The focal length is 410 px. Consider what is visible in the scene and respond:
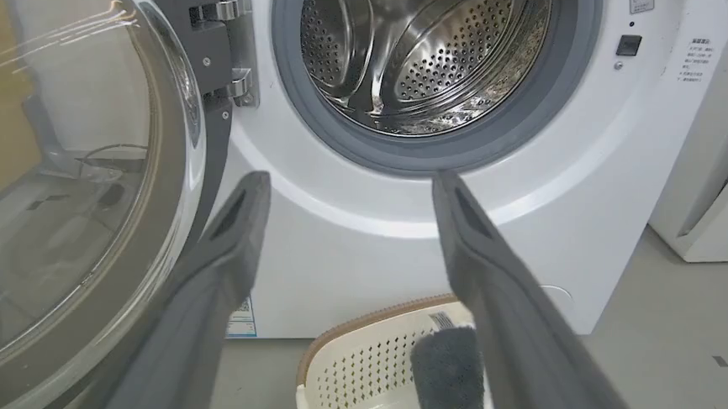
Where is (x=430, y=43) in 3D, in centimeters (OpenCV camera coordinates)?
(12.3, -30.1, 74.1)

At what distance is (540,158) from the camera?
497 millimetres

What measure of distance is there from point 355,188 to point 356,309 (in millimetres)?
197

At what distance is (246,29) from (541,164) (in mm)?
373

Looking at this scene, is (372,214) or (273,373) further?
(273,373)

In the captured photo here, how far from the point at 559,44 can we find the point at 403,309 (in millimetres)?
368

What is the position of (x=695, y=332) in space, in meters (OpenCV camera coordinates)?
(0.568, 0.220, 0.717)

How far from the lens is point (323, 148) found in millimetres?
480

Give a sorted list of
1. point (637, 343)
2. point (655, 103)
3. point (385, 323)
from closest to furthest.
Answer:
point (655, 103)
point (385, 323)
point (637, 343)

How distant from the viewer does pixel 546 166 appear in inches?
19.82

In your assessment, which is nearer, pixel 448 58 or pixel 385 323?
pixel 385 323

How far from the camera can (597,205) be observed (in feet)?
1.700

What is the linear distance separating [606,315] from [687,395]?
15.9 centimetres

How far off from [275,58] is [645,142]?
0.429m

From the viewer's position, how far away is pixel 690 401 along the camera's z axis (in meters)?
0.617

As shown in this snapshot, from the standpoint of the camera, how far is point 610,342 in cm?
70.3

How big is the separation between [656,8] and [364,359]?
0.527m

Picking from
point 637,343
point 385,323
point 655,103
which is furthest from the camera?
point 637,343

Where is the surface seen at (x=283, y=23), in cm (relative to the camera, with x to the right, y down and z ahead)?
(-8.2, -18.1, 39.4)

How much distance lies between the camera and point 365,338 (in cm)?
54.3

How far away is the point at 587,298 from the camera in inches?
24.46

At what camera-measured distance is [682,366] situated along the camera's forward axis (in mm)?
664

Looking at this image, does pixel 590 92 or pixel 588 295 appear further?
pixel 588 295
